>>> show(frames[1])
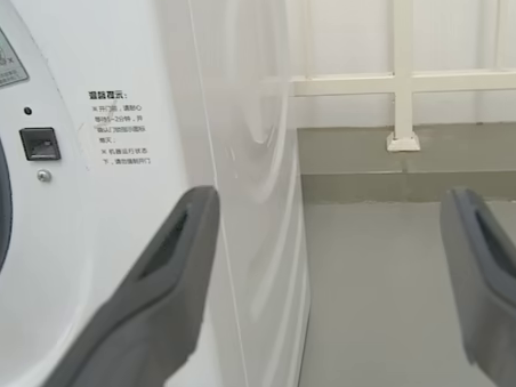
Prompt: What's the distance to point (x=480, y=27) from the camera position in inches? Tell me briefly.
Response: The depth of point (x=480, y=27) is 42.6 inches.

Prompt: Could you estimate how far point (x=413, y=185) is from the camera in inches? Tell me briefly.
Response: In camera coordinates, point (x=413, y=185) has a depth of 42.2 inches.

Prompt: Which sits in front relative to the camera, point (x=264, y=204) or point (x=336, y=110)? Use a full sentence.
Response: In the comparison between point (x=264, y=204) and point (x=336, y=110), the closer to the camera is point (x=264, y=204).

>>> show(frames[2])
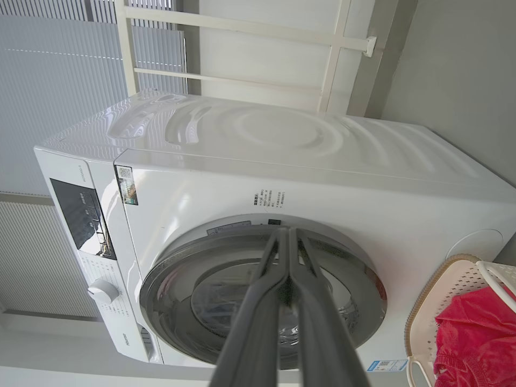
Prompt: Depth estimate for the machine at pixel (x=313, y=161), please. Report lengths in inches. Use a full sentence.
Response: From the viewpoint of this photo, the machine at pixel (x=313, y=161) is 16.4 inches away.

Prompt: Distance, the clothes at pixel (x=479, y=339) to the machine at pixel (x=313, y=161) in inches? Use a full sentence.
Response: The direct distance between the clothes at pixel (x=479, y=339) and the machine at pixel (x=313, y=161) works out to 15.6 inches.

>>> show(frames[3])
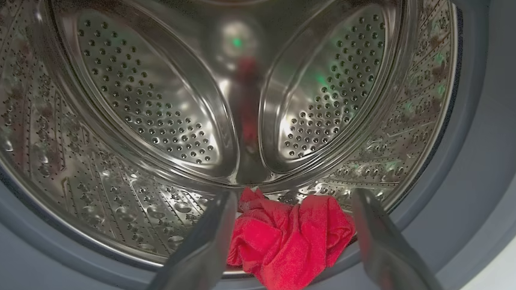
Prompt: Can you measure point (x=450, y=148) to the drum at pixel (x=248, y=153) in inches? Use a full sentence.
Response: As the crow flies, point (x=450, y=148) to the drum at pixel (x=248, y=153) is 13.9 inches.

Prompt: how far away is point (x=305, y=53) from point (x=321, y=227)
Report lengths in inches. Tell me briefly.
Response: Going straight from point (x=321, y=227) to point (x=305, y=53) covers 10.8 inches.

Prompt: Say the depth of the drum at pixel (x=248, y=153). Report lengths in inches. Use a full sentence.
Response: From the viewpoint of this photo, the drum at pixel (x=248, y=153) is 19.6 inches away.

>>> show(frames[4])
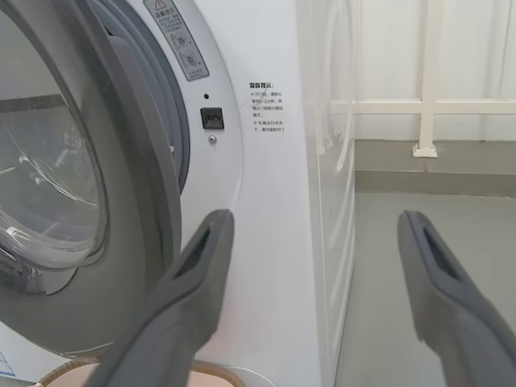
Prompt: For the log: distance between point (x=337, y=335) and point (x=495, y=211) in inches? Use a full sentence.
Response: The vector from point (x=337, y=335) to point (x=495, y=211) has a length of 24.2 inches.

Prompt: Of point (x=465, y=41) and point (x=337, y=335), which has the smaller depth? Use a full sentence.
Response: The nearer to the camera, of point (x=465, y=41) and point (x=337, y=335), is point (x=337, y=335).

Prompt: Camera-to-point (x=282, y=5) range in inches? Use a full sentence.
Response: In this image, the depth of point (x=282, y=5) is roughly 12.5 inches.

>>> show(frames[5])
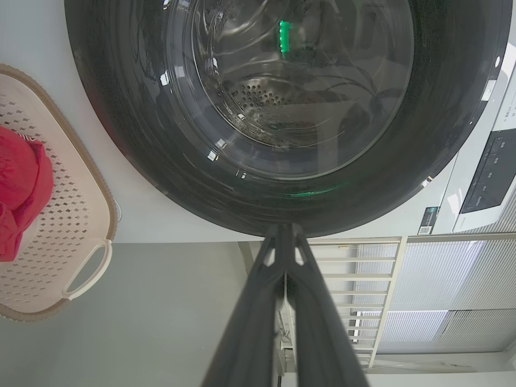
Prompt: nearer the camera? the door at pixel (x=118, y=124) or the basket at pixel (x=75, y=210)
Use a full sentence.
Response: Looking at the door at pixel (x=118, y=124) and the basket at pixel (x=75, y=210), the camera sits closer to the door.

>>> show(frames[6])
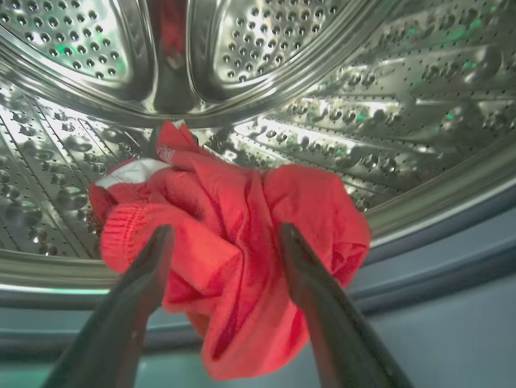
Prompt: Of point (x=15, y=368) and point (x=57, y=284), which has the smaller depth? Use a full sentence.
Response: From the camera's viewpoint, the closer of point (x=15, y=368) and point (x=57, y=284) is point (x=15, y=368).

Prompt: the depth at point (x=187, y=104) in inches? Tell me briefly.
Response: From the lens, point (x=187, y=104) is about 12.5 inches away.

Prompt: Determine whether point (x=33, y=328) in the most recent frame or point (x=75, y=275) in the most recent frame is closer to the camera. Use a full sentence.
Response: Comparing point (x=33, y=328) in the most recent frame and point (x=75, y=275) in the most recent frame, the smaller distance from the camera belongs to point (x=33, y=328) in the most recent frame.

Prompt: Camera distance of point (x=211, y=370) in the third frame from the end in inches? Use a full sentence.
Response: The estimated depth of point (x=211, y=370) in the third frame from the end from the camera is 21.2 inches.

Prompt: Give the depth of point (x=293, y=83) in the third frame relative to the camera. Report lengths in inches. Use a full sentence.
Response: The depth of point (x=293, y=83) in the third frame is 17.4 inches.

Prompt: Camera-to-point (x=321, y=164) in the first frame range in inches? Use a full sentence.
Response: The camera sees point (x=321, y=164) in the first frame at a depth of 44.1 inches.

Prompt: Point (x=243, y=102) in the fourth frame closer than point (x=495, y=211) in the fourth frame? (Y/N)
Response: Y

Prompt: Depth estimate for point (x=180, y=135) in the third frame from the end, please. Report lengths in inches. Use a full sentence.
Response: From where the picture was taken, point (x=180, y=135) in the third frame from the end is about 16.7 inches away.

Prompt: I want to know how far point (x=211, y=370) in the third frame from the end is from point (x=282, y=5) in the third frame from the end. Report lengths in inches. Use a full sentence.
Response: Going straight from point (x=211, y=370) in the third frame from the end to point (x=282, y=5) in the third frame from the end covers 17.1 inches.

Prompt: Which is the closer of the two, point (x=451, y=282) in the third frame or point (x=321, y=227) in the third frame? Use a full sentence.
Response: For point (x=451, y=282) in the third frame versus point (x=321, y=227) in the third frame, closer to the camera is point (x=451, y=282) in the third frame.

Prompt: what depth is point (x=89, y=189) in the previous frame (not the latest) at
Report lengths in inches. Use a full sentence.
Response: Point (x=89, y=189) in the previous frame (not the latest) lies at roughly 17.3 inches from the camera.

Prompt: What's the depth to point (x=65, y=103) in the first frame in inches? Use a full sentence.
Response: The distance between the lens and point (x=65, y=103) in the first frame is 12.6 inches.

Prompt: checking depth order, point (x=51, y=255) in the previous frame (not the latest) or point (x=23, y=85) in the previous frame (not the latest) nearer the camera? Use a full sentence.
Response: In the depth comparison of point (x=51, y=255) in the previous frame (not the latest) and point (x=23, y=85) in the previous frame (not the latest), the closer one is point (x=23, y=85) in the previous frame (not the latest).

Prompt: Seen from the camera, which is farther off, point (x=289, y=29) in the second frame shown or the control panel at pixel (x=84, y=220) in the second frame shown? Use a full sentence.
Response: Of point (x=289, y=29) in the second frame shown and the control panel at pixel (x=84, y=220) in the second frame shown, the more distant from the viewpoint is point (x=289, y=29) in the second frame shown.

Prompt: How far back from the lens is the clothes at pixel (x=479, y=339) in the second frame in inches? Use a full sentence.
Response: From the lens, the clothes at pixel (x=479, y=339) in the second frame is about 15.3 inches away.

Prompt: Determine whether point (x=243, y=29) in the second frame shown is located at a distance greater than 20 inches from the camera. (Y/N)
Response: Y

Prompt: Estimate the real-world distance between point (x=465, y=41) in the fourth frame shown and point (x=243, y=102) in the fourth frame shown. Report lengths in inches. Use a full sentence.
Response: Going straight from point (x=465, y=41) in the fourth frame shown to point (x=243, y=102) in the fourth frame shown covers 37.4 inches.

